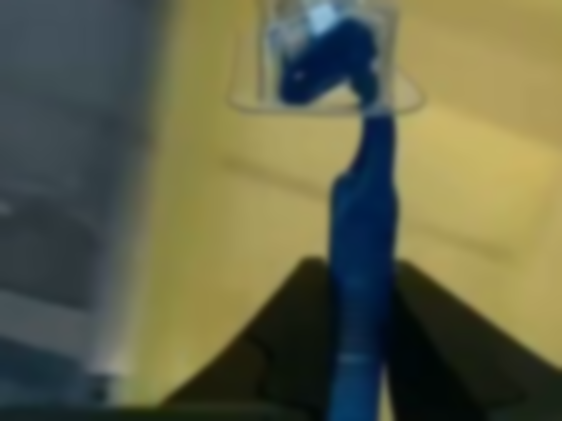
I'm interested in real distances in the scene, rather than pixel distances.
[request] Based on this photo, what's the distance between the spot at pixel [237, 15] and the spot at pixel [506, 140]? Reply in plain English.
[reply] I'd say 94 millimeters.
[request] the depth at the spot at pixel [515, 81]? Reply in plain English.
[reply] The spot at pixel [515, 81] sits about 185 millimeters away.
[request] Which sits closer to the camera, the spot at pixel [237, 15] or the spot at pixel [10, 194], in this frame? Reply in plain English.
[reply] the spot at pixel [237, 15]
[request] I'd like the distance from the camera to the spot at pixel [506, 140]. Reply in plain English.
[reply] 193 millimeters, roughly.
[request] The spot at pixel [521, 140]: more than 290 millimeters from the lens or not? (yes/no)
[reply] No
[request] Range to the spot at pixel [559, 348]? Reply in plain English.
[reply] That's 222 millimeters.
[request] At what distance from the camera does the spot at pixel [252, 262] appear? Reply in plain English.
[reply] Depth: 219 millimeters.
